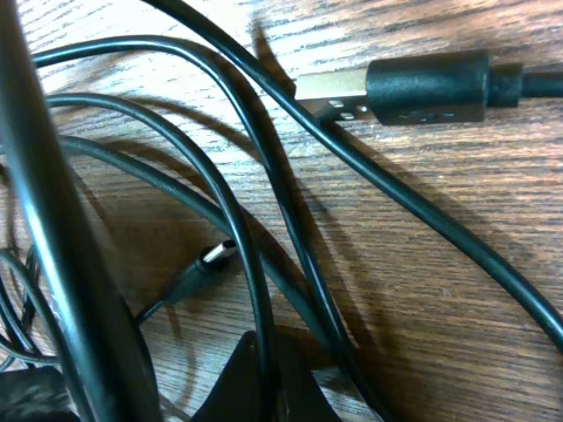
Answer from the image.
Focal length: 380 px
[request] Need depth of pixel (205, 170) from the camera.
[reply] Estimated at 85 mm.
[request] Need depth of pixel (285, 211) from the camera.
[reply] Estimated at 82 mm.
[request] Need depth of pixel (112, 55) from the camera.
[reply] Estimated at 100 mm.
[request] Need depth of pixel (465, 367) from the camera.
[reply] Estimated at 75 mm.
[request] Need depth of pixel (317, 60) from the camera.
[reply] Estimated at 74 mm.
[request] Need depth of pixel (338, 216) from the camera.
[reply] Estimated at 80 mm.
